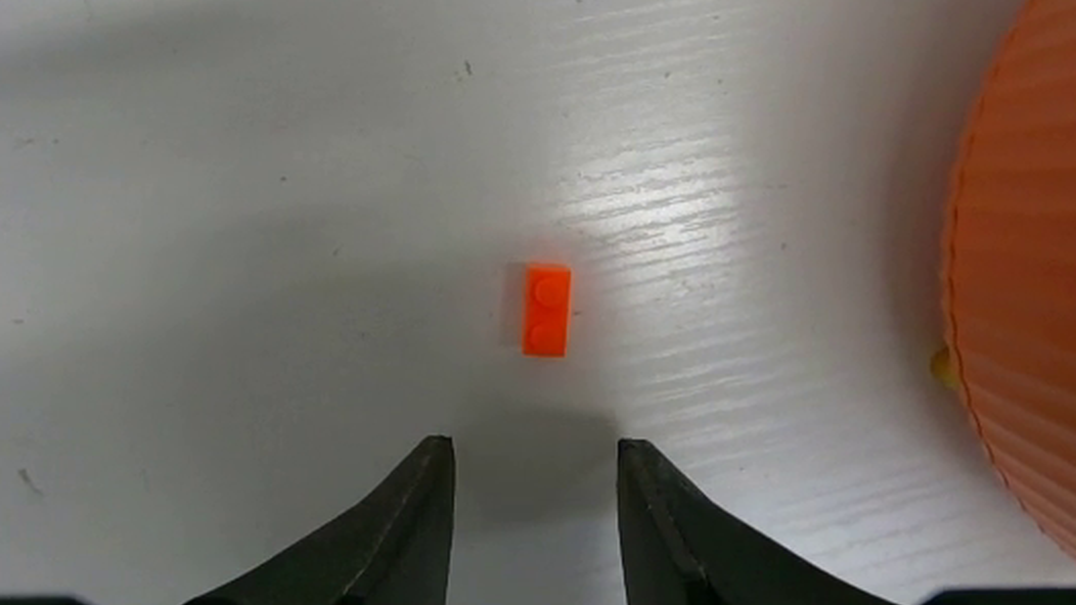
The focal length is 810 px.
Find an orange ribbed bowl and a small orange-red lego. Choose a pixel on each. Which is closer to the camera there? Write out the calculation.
Orange ribbed bowl: pixel (1068, 213), depth ≈ 10.1 cm
Small orange-red lego: pixel (545, 278), depth ≈ 14.7 cm
Compare the depths: 10.1 < 14.7
Answer: orange ribbed bowl
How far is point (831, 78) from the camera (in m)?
0.148
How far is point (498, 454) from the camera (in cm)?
15.6
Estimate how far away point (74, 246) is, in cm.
14.4
